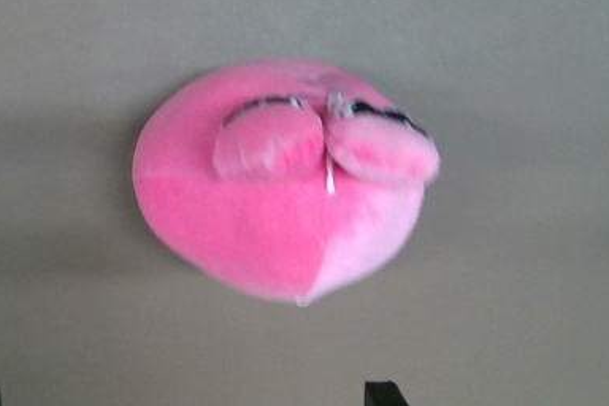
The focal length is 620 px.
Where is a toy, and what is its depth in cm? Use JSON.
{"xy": [281, 175], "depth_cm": 27.7}
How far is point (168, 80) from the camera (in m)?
0.45
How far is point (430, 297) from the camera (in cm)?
48.8
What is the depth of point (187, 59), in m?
0.45
